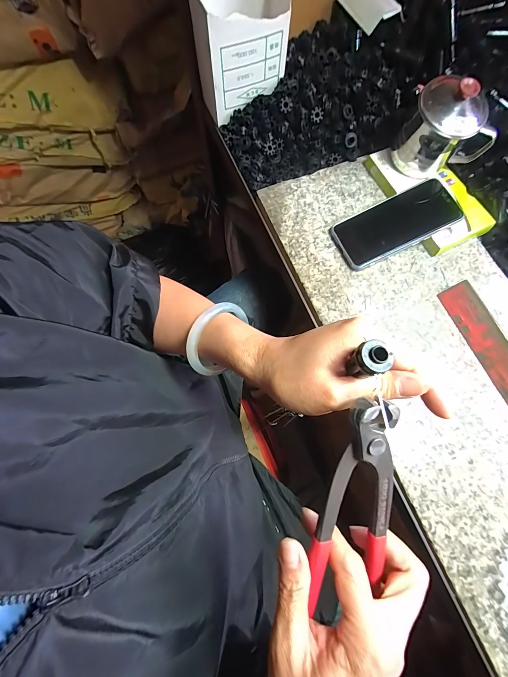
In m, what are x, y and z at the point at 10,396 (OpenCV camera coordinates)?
(-0.132, 0.031, 0.164)

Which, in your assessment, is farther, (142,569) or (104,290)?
(104,290)

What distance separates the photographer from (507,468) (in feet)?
1.06

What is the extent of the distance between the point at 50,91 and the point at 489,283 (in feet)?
3.52

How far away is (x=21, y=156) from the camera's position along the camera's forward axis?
90.4 centimetres

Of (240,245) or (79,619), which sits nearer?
(79,619)

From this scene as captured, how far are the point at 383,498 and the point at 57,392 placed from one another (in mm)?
212

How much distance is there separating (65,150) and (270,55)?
0.80 meters

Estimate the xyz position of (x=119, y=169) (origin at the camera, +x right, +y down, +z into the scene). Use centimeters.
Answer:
(-47.6, -60.4, 105.8)

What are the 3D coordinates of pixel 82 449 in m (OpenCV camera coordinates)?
(-0.110, 0.072, 0.193)

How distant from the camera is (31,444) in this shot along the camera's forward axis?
16.7 cm

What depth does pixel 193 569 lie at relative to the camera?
0.25 meters

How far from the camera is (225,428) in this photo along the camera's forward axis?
393mm

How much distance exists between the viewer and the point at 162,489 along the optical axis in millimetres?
230

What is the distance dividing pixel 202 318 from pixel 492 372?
1.146 ft

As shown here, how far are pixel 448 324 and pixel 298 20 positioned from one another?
0.52 m

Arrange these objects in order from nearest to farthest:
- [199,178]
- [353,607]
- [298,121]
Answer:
1. [353,607]
2. [298,121]
3. [199,178]

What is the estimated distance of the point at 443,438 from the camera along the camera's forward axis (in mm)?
332

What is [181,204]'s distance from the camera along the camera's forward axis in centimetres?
117.6

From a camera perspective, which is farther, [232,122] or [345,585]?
[232,122]

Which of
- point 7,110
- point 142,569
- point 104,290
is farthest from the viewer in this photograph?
point 7,110

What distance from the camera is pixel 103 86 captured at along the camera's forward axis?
805 millimetres

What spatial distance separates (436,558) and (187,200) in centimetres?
125.2
